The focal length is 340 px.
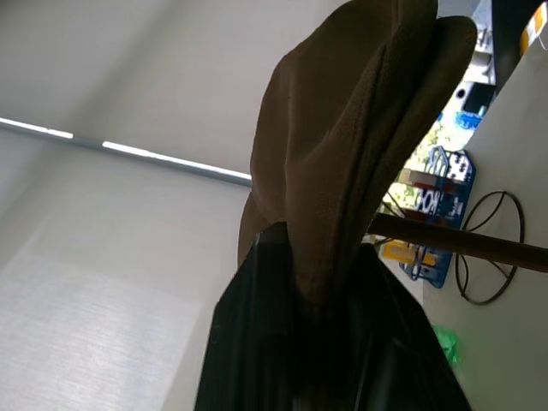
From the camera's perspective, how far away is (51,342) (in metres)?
0.66

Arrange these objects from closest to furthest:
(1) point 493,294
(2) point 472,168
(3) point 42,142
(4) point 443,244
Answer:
1. (4) point 443,244
2. (1) point 493,294
3. (2) point 472,168
4. (3) point 42,142

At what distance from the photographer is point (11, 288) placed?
71.0cm

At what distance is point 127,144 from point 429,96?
3.224 ft

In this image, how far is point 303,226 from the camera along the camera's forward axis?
0.07m

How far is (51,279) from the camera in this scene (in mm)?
735

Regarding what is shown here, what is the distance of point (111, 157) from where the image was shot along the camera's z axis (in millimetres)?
905

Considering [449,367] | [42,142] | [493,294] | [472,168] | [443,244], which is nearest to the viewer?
[449,367]

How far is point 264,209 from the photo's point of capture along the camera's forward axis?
135mm

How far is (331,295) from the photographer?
0.07m

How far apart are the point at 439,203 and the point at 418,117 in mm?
686

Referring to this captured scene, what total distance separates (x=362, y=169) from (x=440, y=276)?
66.9cm

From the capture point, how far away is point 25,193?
85.4 cm

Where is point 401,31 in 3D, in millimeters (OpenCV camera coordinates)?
(26, -36, 68)

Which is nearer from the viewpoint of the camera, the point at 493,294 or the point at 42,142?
the point at 493,294

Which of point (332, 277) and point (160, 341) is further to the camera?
point (160, 341)

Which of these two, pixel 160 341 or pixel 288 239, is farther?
pixel 160 341

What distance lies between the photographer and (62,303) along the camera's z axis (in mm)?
707

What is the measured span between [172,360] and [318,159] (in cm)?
69.2

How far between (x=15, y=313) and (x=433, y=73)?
2.849ft

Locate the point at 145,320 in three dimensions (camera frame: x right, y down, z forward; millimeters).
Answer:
(-264, 234, 688)

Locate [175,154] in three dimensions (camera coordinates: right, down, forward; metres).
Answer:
(-0.264, -0.141, 0.910)

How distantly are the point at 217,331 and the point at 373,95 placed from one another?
0.05 metres
